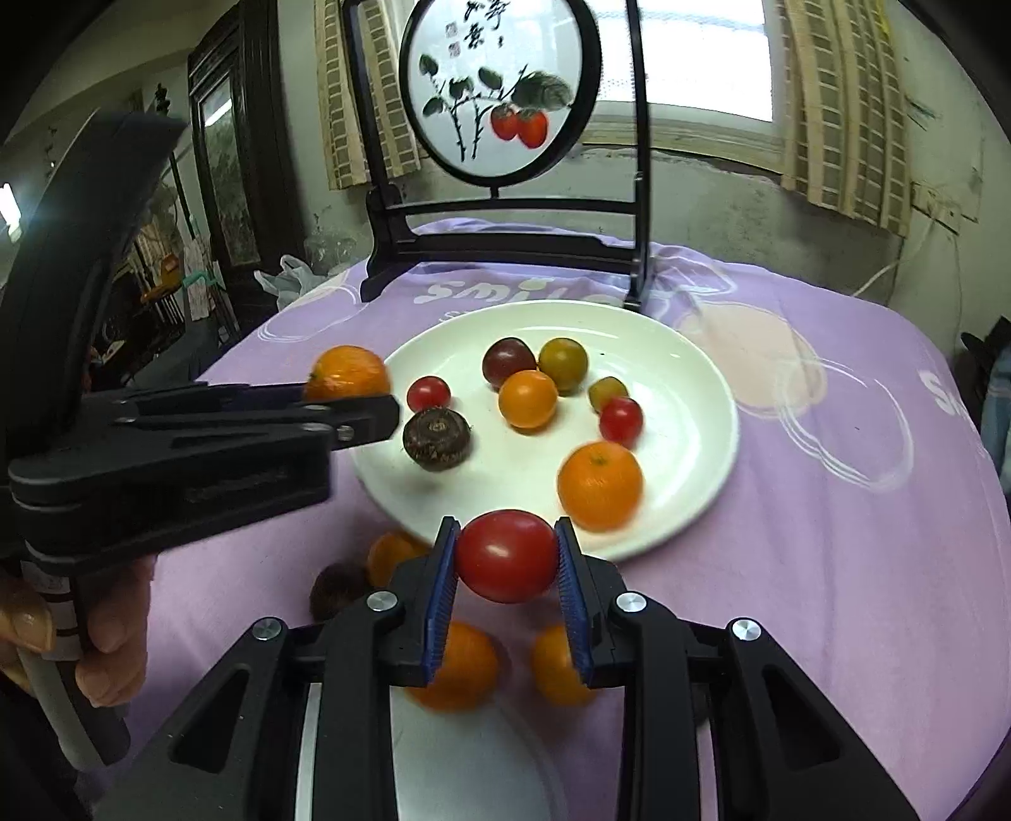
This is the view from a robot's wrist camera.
Operator: Looking at the small orange fruit near (601, 474), how wide is it? [cm] Round it.
Robot: Around 4 centimetres across.
Operator: Pick the nearer of the red cherry tomato near (507, 551) and the purple cloth.
Robot: It's the red cherry tomato.
Operator: Of the white plate and the small orange fruit near (601, 474), which lies nearer to the camera?
Robot: Closer: the small orange fruit
Operator: Give me the direct distance from the purple cloth near (837, 517) to the white plate near (686, 448). [cm] Round it.
Robot: I'd say 12 centimetres.
